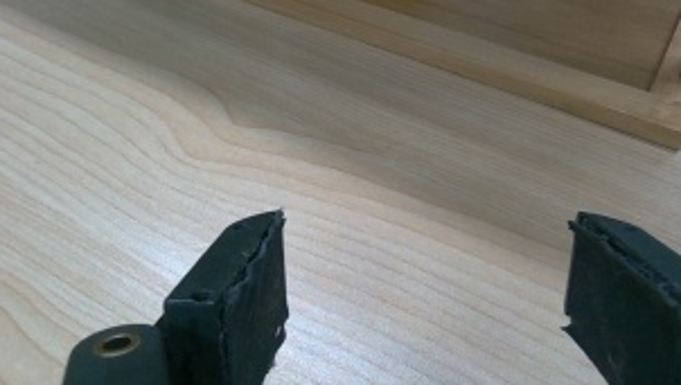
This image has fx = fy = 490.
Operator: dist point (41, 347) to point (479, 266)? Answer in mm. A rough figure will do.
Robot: My estimate is 142 millimeters.
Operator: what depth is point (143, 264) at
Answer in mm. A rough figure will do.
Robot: Approximately 175 millimeters.
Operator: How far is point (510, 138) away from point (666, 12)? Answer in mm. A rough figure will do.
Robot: I'd say 138 millimeters.
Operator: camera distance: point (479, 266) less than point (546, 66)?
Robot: yes
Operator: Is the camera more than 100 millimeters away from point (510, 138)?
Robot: yes
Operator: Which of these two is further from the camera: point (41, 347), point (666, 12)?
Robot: Looks like point (666, 12).
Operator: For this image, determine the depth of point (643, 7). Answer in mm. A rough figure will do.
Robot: 257 millimeters, roughly.
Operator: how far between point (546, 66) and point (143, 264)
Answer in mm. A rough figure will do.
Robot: It's about 188 millimeters.
